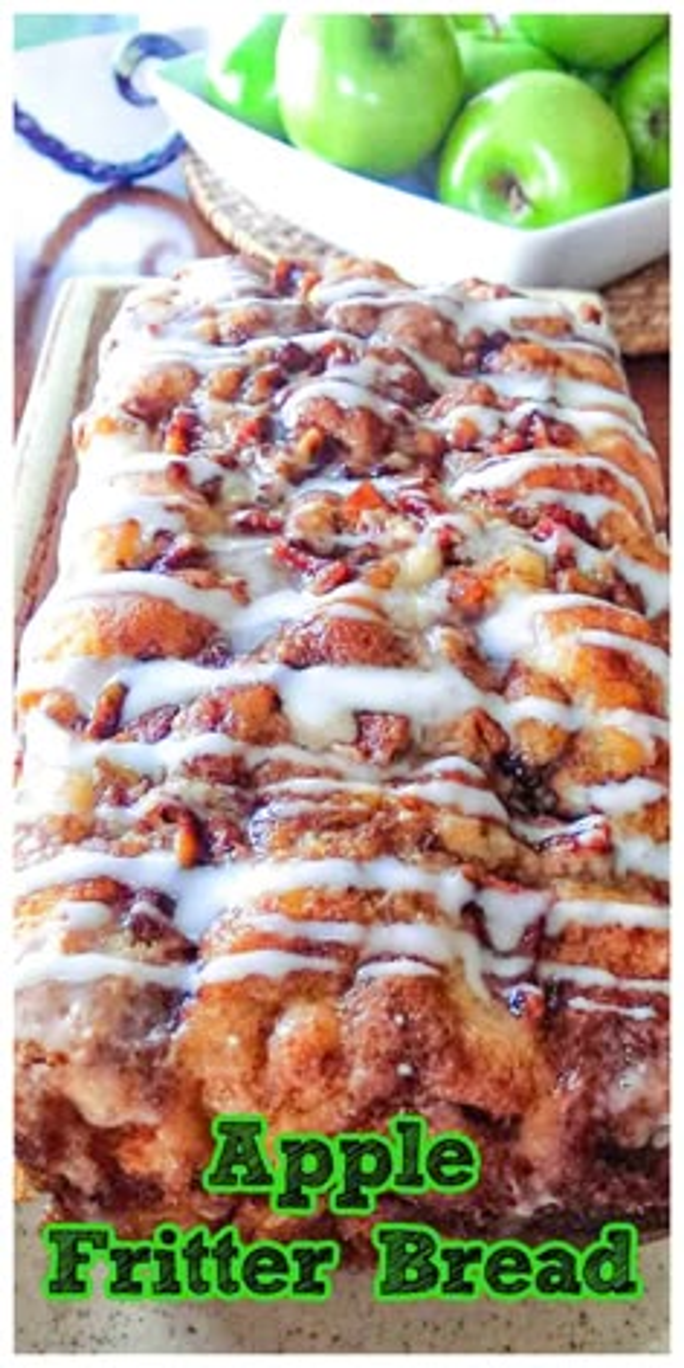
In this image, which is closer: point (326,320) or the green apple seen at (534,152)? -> point (326,320)
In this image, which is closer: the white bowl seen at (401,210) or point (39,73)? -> the white bowl seen at (401,210)
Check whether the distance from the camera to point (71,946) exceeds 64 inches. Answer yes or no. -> no
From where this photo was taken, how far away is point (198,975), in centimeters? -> 73.9 centimeters
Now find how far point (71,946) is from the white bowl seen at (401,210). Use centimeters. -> 47.1 centimeters
